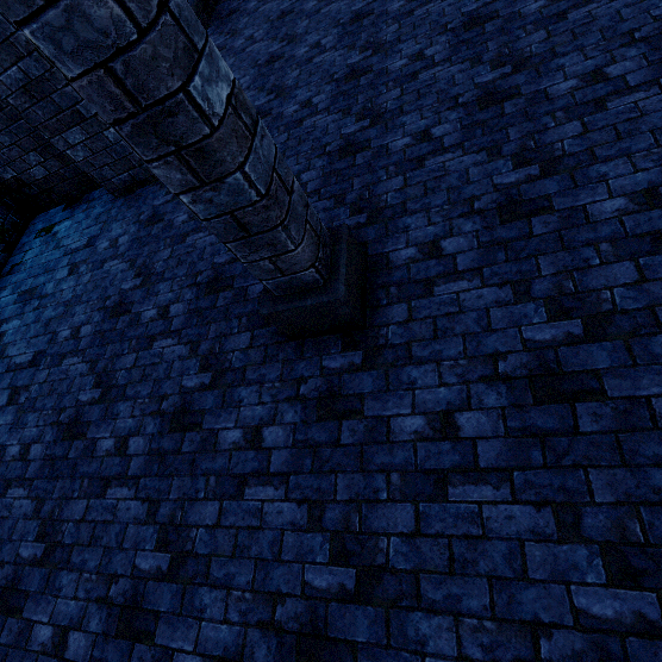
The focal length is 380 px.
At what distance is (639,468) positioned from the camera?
192 cm

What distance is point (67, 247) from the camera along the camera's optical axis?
6.40 m

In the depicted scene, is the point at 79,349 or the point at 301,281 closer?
the point at 301,281

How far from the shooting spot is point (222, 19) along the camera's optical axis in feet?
28.3

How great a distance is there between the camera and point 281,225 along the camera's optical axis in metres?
2.34

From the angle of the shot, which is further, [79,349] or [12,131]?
[12,131]

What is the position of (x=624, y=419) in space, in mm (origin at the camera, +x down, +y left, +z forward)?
(497, -1639, 2049)

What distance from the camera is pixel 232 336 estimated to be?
146 inches

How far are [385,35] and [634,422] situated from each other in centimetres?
560

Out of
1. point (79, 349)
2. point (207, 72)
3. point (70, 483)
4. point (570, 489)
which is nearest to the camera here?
point (207, 72)

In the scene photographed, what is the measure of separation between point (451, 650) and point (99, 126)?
6.73m

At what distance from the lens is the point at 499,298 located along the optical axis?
273 cm

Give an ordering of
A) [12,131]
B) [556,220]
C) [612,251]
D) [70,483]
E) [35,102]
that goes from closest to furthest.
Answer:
[612,251] → [556,220] → [70,483] → [35,102] → [12,131]

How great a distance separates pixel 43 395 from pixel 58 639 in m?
2.67

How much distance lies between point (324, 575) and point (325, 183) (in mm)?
3686

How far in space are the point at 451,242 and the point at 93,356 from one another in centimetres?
415

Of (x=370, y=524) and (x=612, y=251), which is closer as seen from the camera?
(x=370, y=524)

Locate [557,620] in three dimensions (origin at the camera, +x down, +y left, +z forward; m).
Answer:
(1.42, -1.11, 1.76)

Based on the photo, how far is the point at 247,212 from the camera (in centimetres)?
223

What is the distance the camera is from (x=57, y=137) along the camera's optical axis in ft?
18.2

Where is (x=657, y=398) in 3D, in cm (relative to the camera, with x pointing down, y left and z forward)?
(37, -181, 203)

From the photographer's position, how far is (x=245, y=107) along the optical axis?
209cm

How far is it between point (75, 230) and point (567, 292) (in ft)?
23.7
